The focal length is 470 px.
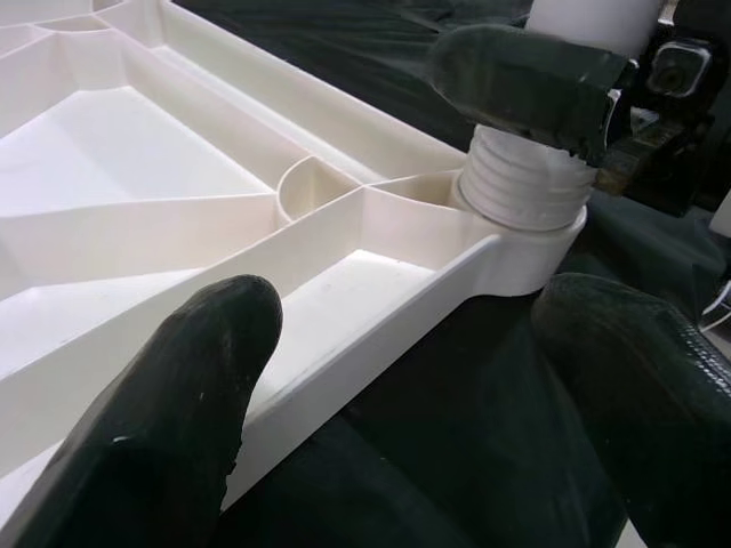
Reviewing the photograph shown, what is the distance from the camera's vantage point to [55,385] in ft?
0.343

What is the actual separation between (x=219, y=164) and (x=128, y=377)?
160mm

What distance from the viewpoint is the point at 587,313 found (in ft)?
0.259

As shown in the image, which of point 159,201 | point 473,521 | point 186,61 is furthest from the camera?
point 186,61

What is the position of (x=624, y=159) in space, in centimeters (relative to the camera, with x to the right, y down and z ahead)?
(6.0, -2.7, 10.9)

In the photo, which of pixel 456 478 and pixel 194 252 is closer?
pixel 456 478

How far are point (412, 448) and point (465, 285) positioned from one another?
54 millimetres

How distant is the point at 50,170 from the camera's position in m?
0.195

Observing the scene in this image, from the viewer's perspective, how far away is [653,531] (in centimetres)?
6.6

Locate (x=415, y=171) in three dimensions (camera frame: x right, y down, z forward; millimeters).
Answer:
(20, -44, 198)

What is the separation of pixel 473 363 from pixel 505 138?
7.1cm

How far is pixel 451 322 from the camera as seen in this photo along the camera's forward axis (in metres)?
0.165

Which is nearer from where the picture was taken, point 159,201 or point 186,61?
point 159,201

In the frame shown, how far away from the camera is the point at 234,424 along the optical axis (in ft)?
0.246

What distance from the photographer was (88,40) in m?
0.229

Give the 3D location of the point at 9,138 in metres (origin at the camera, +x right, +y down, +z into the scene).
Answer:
(-0.165, -0.062, 0.211)

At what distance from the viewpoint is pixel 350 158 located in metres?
0.220

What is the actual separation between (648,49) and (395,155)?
0.351 feet

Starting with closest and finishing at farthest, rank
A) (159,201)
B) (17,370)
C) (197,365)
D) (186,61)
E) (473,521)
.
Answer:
1. (197,365)
2. (17,370)
3. (473,521)
4. (159,201)
5. (186,61)

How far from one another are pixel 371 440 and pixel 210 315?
0.074 meters

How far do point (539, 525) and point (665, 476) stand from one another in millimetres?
67

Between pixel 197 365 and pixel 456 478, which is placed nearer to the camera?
pixel 197 365

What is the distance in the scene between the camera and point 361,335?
0.111m
